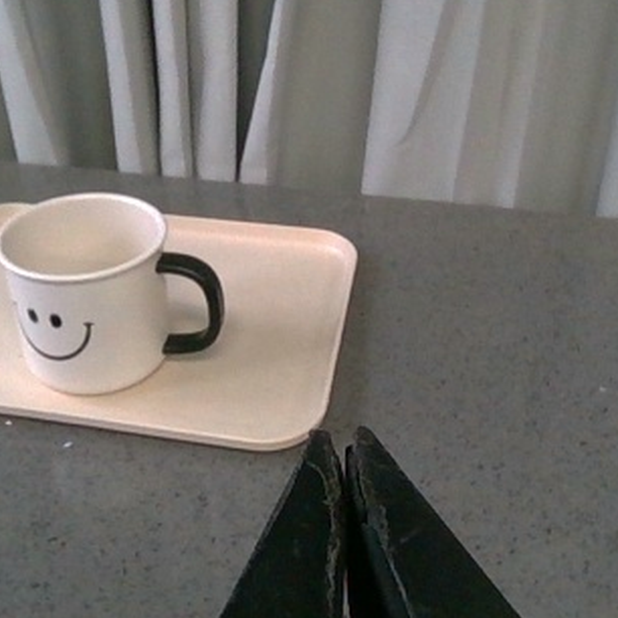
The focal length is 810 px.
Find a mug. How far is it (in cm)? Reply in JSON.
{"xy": [99, 338], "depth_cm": 43.0}
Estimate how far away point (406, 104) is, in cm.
61.3
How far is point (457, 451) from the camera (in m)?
0.424
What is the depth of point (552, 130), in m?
0.625
